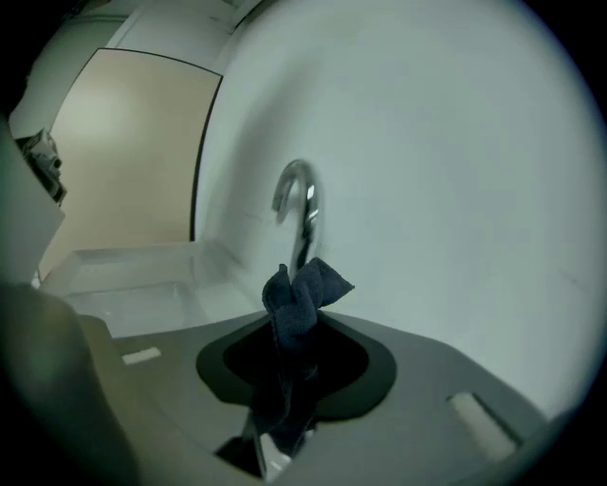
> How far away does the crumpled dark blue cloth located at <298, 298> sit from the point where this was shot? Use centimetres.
9.5 cm
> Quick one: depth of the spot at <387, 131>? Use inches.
5.1 in
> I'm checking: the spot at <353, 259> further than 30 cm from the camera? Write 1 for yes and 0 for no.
0
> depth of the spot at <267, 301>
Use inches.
3.8 in
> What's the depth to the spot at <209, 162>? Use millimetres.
501 mm
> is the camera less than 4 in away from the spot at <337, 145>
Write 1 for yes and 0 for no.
0
